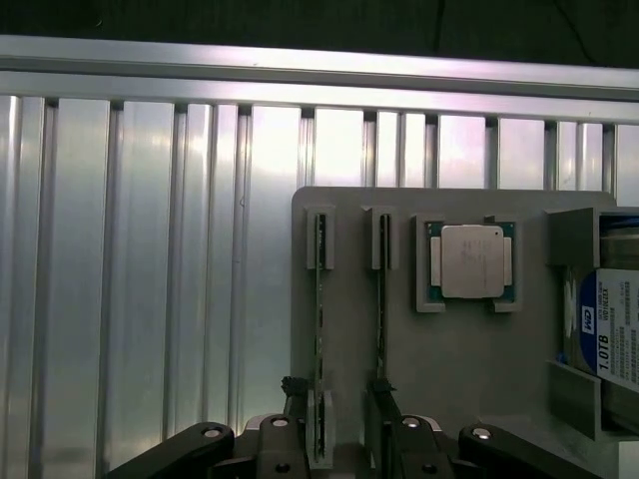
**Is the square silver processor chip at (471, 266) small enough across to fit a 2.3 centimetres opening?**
Nope.

